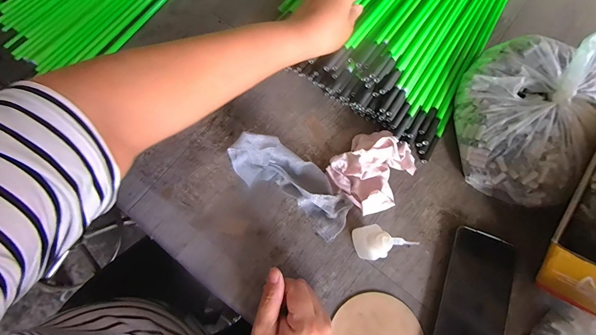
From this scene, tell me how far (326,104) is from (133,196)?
0.28 meters

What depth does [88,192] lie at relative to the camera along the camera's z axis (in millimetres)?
222

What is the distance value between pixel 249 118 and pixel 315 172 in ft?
0.39

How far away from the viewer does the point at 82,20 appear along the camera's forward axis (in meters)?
0.42

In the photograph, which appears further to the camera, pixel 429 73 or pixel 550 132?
pixel 429 73

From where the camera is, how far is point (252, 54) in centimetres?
27.5

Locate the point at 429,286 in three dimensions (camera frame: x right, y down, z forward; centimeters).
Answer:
(15.3, 13.9, 33.5)

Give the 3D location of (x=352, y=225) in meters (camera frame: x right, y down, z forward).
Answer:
(0.067, 0.071, 0.351)

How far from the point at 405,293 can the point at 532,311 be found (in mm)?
147

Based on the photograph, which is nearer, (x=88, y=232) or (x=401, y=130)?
(x=401, y=130)

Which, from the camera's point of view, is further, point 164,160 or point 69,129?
point 164,160

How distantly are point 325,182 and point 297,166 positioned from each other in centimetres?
3.9

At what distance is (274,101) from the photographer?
395 mm

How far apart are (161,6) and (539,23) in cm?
58.4

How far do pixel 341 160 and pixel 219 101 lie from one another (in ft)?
0.52

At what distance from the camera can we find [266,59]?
0.936ft

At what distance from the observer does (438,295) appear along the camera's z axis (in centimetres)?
32.8

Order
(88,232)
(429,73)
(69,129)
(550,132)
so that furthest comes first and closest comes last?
1. (88,232)
2. (429,73)
3. (550,132)
4. (69,129)

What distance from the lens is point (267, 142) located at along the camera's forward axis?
1.087 ft

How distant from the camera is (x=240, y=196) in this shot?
1.168 feet

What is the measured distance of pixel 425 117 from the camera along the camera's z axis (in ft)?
1.22

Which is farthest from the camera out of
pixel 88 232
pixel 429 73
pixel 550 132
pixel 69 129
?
pixel 88 232

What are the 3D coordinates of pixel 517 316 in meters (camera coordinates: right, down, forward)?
(0.249, 0.169, 0.326)
